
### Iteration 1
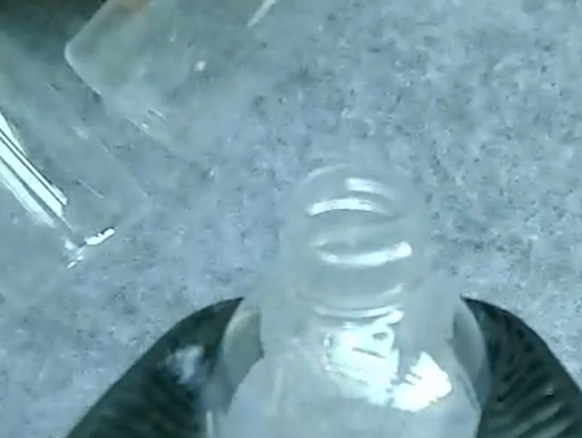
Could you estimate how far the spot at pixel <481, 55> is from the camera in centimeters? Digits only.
20.4

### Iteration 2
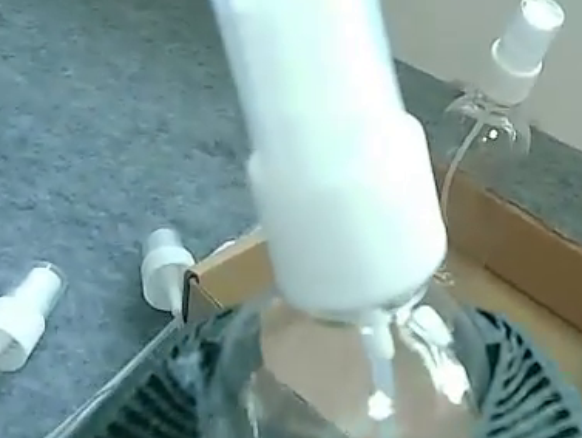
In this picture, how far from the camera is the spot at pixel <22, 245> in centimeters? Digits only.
32.5
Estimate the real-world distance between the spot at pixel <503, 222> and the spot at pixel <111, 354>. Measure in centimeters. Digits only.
18.7
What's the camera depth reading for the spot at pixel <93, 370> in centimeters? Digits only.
27.8

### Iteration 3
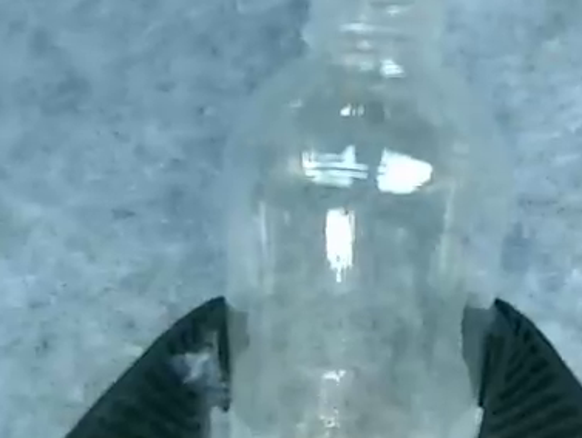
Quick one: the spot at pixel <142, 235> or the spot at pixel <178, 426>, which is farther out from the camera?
spot at pixel <142, 235>
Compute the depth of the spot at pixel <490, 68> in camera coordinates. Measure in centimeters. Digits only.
9.1
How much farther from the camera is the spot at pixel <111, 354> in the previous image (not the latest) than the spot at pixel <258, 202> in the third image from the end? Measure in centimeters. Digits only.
7.7
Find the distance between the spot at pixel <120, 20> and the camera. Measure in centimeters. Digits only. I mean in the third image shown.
9.9

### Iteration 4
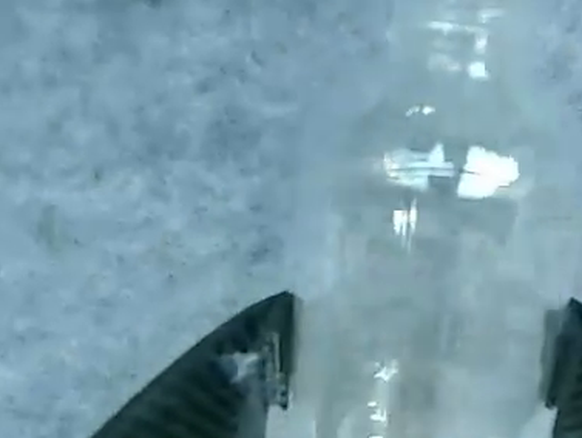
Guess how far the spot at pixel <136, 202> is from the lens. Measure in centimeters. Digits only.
14.3
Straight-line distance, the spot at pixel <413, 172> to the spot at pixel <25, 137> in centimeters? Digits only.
7.5
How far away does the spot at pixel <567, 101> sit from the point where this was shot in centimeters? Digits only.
12.1
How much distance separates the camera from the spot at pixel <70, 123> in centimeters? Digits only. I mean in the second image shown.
40.4
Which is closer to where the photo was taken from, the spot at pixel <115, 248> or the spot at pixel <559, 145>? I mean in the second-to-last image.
spot at pixel <559, 145>
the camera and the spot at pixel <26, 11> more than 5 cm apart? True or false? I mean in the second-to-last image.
true
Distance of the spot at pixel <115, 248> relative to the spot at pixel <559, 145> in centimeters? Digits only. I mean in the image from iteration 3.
7.2
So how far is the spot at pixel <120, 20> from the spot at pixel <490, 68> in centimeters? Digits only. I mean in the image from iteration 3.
5.1
